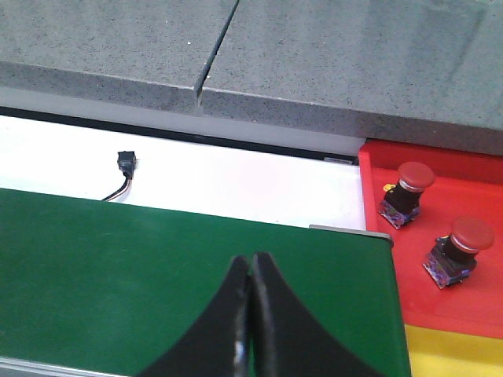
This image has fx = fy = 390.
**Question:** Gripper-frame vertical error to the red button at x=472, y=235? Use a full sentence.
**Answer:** The up/down offset of the red button at x=472, y=235 from the tool axis, in the gripper's own frame, is 10.2 centimetres down.

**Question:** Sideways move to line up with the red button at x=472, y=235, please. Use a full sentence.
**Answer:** To be in line with the red button at x=472, y=235, the fingertips should slide 20.0 centimetres right.

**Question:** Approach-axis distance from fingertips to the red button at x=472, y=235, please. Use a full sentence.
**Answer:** Moving straight along its axis, the tool tip reaches the level of the red button at x=472, y=235 after 22.0 centimetres.

